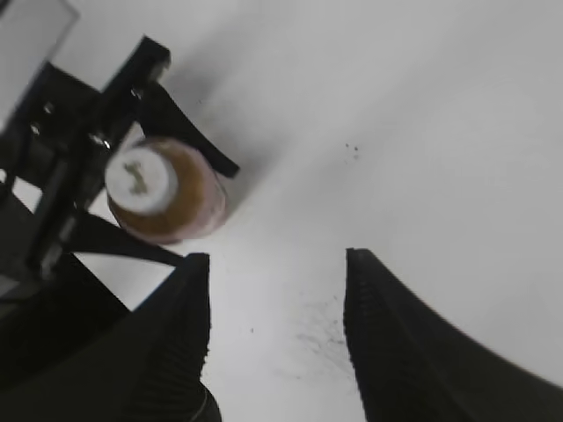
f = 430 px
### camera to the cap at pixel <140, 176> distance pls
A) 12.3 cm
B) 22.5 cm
B

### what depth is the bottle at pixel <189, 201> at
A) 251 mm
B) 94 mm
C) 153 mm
A

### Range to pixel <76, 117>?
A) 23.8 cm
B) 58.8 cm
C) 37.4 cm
A

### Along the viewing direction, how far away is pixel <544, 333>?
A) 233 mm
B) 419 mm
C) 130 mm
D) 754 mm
B

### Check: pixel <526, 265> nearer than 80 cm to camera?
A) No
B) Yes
B

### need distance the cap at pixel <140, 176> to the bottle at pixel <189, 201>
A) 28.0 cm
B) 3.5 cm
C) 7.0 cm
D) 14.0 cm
B

